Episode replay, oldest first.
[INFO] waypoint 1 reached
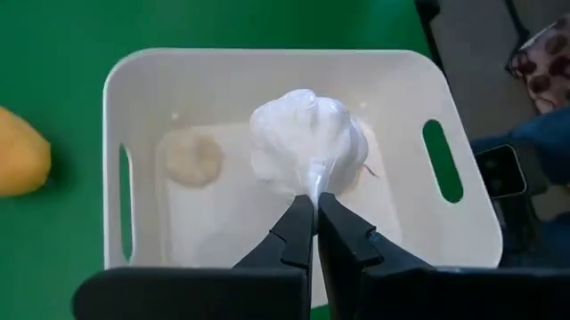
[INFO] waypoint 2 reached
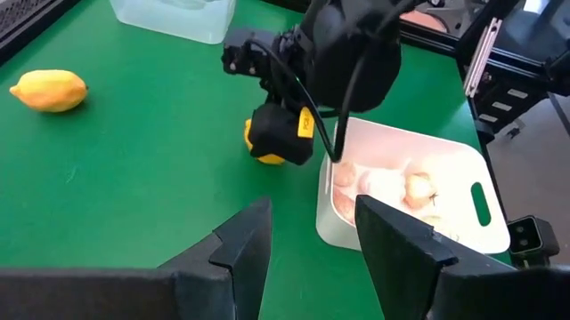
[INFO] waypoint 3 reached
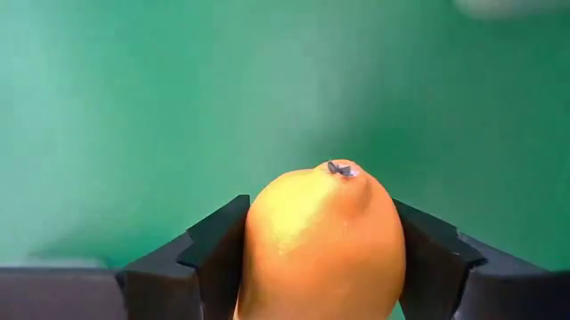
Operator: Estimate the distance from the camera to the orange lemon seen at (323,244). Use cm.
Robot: About 6.9 cm from the camera.
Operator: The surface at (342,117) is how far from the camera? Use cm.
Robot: Roughly 17.3 cm.
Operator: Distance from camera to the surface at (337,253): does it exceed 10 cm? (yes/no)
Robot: no
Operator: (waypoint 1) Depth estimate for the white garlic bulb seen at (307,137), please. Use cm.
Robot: Roughly 12.2 cm.
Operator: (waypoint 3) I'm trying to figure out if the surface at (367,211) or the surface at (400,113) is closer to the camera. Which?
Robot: the surface at (367,211)
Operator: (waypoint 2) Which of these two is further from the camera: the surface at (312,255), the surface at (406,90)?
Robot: The surface at (406,90) sits farther back.
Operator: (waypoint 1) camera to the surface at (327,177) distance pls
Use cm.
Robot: The depth is 11.5 cm.
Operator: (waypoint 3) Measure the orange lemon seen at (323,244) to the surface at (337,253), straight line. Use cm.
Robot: The distance is about 0.4 cm.
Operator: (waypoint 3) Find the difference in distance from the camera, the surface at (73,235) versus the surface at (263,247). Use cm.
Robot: The gap is 17.9 cm.
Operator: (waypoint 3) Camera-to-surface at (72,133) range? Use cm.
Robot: I'd estimate 22.9 cm.
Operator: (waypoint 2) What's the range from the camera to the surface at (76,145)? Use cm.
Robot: The depth is 34.1 cm.
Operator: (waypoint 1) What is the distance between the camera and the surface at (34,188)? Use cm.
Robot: Somewhere near 16.5 cm.
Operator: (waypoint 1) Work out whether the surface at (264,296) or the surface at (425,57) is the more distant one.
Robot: The surface at (425,57) is deeper.
